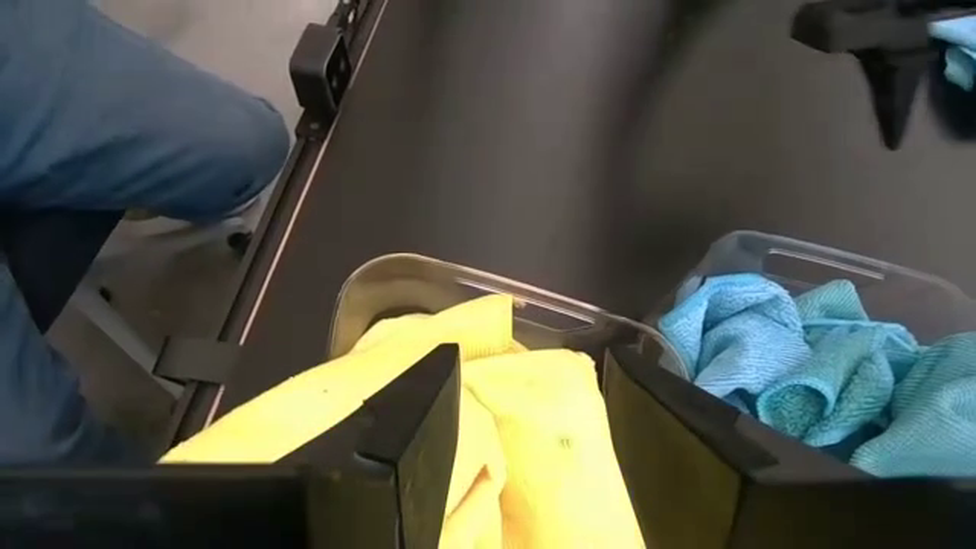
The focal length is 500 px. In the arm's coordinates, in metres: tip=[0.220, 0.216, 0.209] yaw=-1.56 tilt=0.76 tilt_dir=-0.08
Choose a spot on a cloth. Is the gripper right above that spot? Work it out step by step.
Cloth: pixel (537, 493)
Spot straight below the gripper: (497, 413)
Offset right in the picture ~ 0.015 m
Offset up in the picture ~ -0.027 m
Picture right, in the arm's axes = (cos(yaw), sin(yaw)) = (cos(-1.56), sin(-1.56)) = (0.011, -1.000)
Picture up, in the arm's axes = (-sin(yaw), cos(yaw)) = (1.000, 0.011)
Move = offset right * picture right + offset up * picture up = 0.015 * (0.011, -1.000) + (-0.027) * (1.000, 0.011) = (-0.027, -0.015) m
New position = tip + move = (0.220, 0.216) + (-0.027, -0.015) = (0.193, 0.201) m
Length of the move = sqrt((-0.027)**2 + (-0.015)**2) = 0.031 m
Lined up (within 0.02 m)? 0.031 >= 0.02, so no
